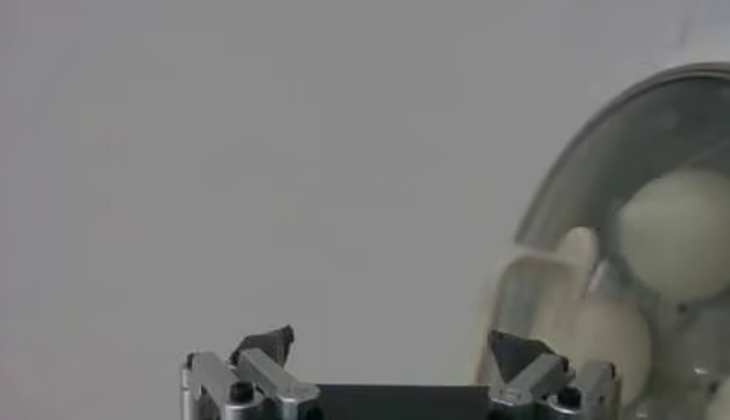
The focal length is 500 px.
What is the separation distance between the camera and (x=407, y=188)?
1.855 feet

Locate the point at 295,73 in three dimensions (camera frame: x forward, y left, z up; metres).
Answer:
(0.551, 0.077, 0.150)

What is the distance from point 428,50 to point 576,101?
179mm

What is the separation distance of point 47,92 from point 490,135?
49.1 centimetres

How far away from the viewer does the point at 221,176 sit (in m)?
0.56

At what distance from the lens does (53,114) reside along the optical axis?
54.7 centimetres

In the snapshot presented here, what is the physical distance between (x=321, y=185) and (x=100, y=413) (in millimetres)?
371

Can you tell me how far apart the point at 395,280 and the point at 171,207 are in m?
0.27

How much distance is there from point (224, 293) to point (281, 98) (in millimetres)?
229

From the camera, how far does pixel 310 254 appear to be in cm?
56.8

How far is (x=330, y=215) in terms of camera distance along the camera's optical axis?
0.56 metres

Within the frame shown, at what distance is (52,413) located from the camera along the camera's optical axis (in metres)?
0.57

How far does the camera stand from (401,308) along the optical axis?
0.58 m

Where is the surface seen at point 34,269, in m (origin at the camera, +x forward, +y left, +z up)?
(0.561, 0.373, -0.067)

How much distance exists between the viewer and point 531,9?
555 millimetres

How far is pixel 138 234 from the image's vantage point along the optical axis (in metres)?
0.56

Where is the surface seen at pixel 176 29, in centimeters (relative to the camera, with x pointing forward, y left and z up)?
(54.4, 20.6, 19.6)

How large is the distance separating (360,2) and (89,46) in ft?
0.98
